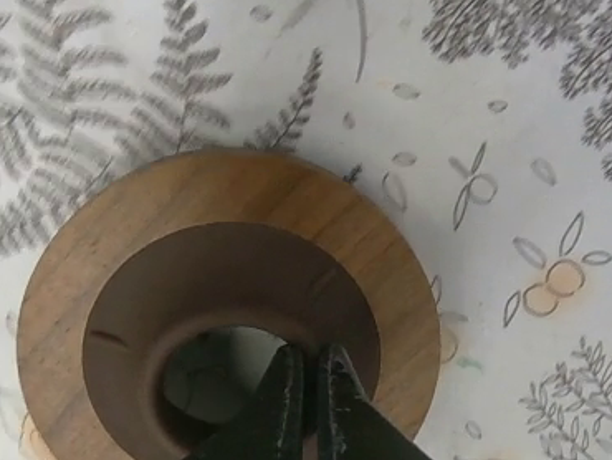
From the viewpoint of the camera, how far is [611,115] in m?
0.151

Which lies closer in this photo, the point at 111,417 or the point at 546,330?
the point at 111,417

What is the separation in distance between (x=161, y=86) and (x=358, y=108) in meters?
0.047

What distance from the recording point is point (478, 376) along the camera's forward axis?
0.168 metres

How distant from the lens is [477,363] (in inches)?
6.59

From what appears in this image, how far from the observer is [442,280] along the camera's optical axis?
163 millimetres

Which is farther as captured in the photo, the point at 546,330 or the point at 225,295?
the point at 546,330

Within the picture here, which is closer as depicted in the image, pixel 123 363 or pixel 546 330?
pixel 123 363

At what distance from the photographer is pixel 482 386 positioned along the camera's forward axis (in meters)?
0.169

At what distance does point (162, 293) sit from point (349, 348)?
4.3 cm

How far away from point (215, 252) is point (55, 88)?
58mm

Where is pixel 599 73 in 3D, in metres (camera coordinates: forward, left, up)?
(0.149, -0.067, 0.035)

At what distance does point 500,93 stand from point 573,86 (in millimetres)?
17

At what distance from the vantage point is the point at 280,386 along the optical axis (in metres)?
0.114

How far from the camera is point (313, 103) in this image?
154 mm

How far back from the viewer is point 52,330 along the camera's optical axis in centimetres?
14.4

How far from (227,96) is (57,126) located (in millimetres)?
42

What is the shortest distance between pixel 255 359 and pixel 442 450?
0.058 m

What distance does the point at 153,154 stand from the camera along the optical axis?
6.29 inches

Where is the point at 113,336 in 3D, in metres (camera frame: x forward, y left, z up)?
(0.141, 0.042, -0.023)

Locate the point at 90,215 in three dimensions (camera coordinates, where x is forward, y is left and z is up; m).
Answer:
(0.143, 0.047, 0.003)
